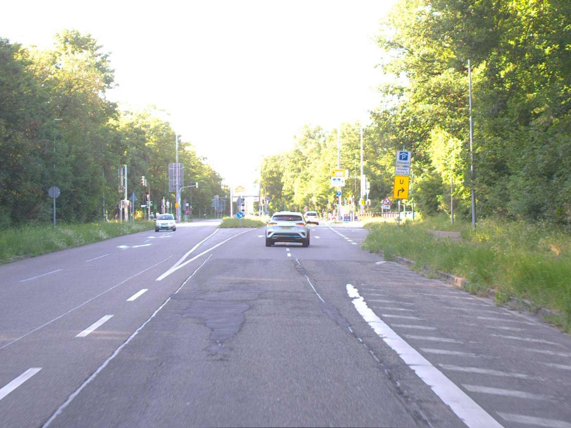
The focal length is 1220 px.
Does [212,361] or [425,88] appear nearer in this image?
[212,361]

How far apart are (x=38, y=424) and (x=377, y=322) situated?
9098mm

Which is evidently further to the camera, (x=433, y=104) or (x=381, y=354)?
(x=433, y=104)

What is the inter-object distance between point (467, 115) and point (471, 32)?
98.4ft

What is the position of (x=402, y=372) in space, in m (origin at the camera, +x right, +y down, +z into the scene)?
(1.16, 1.56, 12.10)

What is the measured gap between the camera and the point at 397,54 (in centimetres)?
6926

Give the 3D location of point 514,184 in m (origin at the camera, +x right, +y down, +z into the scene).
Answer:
(9.57, -1.21, 50.98)

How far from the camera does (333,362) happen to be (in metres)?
12.7

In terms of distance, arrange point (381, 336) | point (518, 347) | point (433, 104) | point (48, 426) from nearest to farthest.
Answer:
point (48, 426) < point (518, 347) < point (381, 336) < point (433, 104)

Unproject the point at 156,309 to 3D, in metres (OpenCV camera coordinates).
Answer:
(-2.02, 1.49, 19.28)

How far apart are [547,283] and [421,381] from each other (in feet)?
28.9

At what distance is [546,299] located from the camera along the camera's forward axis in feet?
63.2

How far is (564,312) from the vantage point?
59.4 feet

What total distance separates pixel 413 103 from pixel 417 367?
188 feet

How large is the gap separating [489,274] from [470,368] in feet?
37.5

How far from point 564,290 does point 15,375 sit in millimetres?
9938

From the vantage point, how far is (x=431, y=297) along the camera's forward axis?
74.4 feet

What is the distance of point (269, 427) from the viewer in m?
8.89

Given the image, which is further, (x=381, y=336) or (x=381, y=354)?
(x=381, y=336)

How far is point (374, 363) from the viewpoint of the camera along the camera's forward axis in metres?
12.7

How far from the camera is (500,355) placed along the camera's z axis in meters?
13.7

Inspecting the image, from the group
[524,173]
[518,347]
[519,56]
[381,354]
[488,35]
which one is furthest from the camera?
[524,173]

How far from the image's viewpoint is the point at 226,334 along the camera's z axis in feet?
51.3
